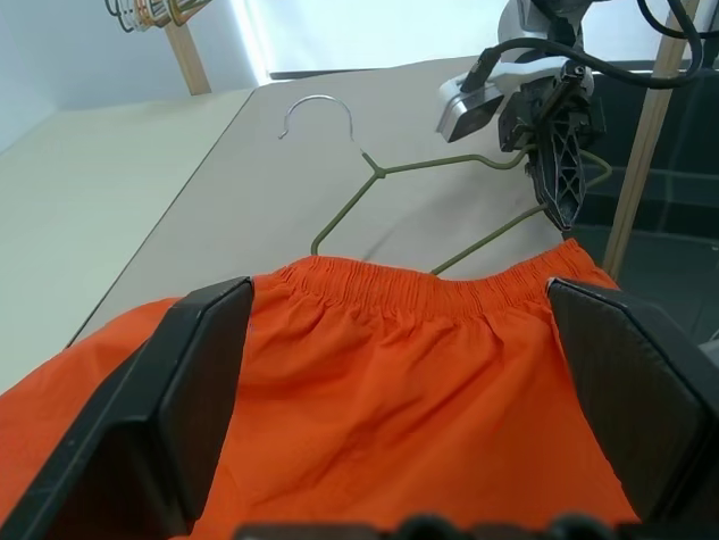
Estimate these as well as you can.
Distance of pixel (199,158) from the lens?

597 millimetres

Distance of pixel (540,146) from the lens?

322 millimetres

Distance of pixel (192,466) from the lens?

70 millimetres

